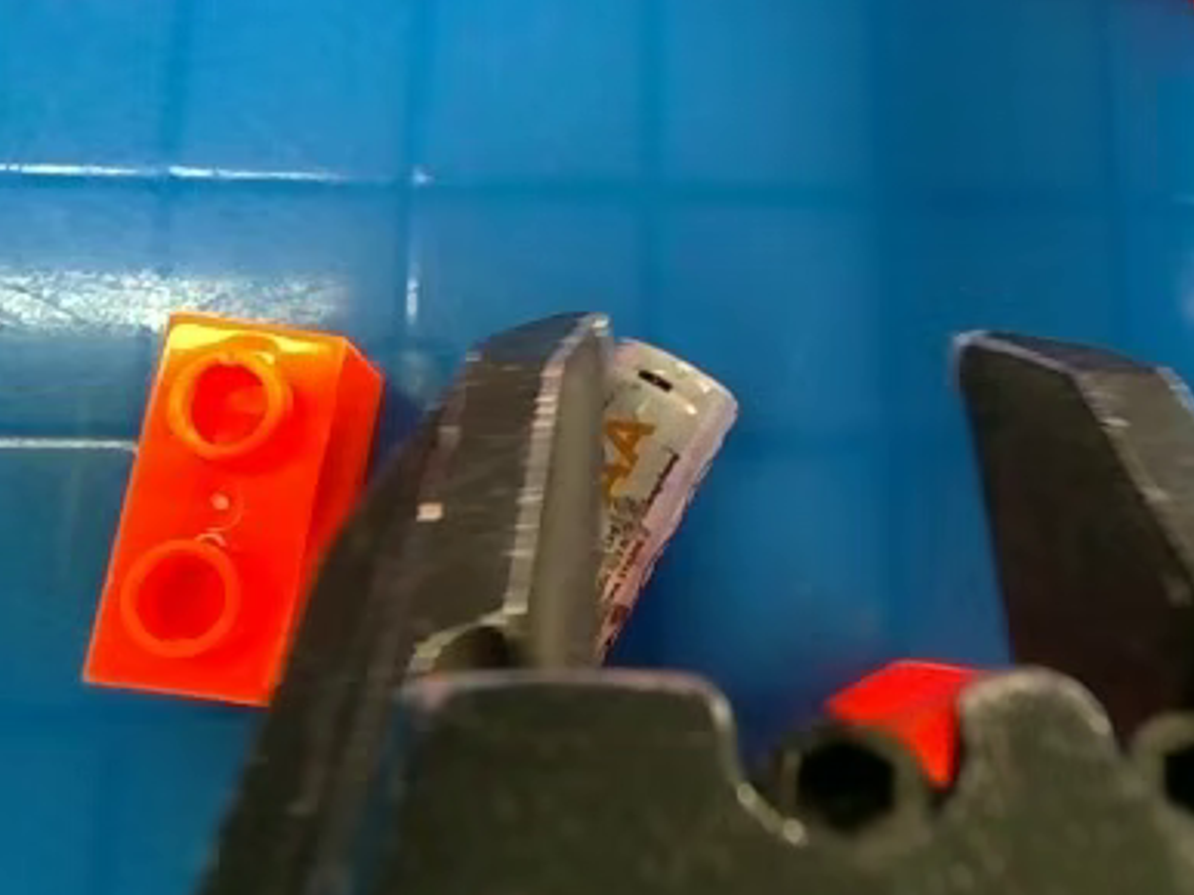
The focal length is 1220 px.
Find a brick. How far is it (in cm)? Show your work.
Position in the image: (226, 504)
Endpoints: (195, 699), (283, 329)
Apparent span = √((283 − 195)² + (699 − 329)²) = 380 px
Real span ≈ 3.0 cm
Distance from the camera = focal length × real span / apparent span = 1220 × 3.0 / 380 = 9.6 cm
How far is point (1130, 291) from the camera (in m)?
0.126
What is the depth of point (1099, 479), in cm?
8.0
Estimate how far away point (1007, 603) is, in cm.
10.7
